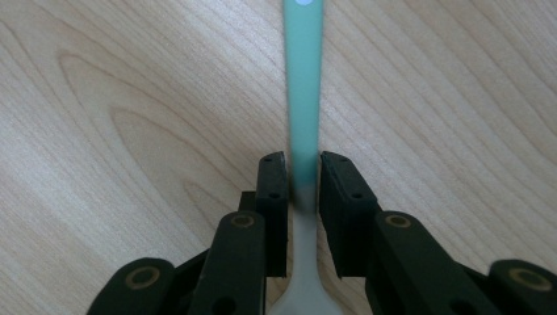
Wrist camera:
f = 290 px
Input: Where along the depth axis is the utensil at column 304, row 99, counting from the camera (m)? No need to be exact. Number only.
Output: 0.09
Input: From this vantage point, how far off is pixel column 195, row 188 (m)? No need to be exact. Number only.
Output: 0.11
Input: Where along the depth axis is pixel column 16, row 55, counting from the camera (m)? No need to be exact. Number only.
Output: 0.11
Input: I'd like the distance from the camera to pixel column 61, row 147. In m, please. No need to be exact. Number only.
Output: 0.11
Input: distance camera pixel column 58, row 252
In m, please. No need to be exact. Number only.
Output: 0.12
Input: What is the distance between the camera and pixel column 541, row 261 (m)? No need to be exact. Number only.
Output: 0.12
